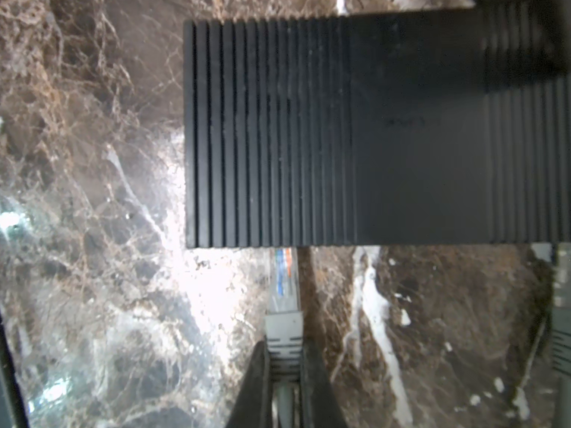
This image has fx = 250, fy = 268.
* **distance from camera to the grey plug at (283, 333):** 0.082 meters.
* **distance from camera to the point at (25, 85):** 0.108 meters.
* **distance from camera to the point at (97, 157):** 0.106 meters.
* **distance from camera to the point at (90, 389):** 0.105 meters.
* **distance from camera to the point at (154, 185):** 0.104 meters.
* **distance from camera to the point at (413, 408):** 0.097 meters.
